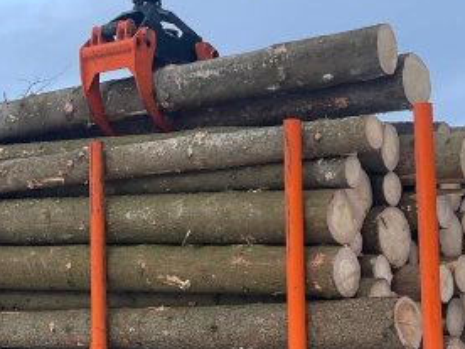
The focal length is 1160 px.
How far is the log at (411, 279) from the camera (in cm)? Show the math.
Edge pixels: (393, 279), (454, 286)
Actual span ≈ 31.8 cm
Apparent span = √((454 - 393)² + (286 - 279)²) = 61 px
Distance from the camera = focal length × actual span / apparent span = 1160 × 31.8 / 61 = 604.7 cm
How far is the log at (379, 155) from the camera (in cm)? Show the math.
Edge pixels: (381, 123), (381, 174)
Actual span ≈ 25.9 cm
Apparent span = 174 - 123 = 51 px
Distance from the camera = focal length × actual span / apparent span = 1160 × 25.9 / 51 = 589.1 cm
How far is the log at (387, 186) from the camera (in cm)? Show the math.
Edge pixels: (389, 171), (389, 206)
Actual span ≈ 17.9 cm
Apparent span = 206 - 171 = 35 px
Distance from the camera = focal length × actual span / apparent span = 1160 × 17.9 / 35 = 593.3 cm
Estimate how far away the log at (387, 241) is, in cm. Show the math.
Edge pixels: (394, 207), (394, 268)
Actual span ≈ 31.1 cm
Apparent span = 268 - 207 = 61 px
Distance from the camera = focal length × actual span / apparent span = 1160 × 31.1 / 61 = 591.4 cm
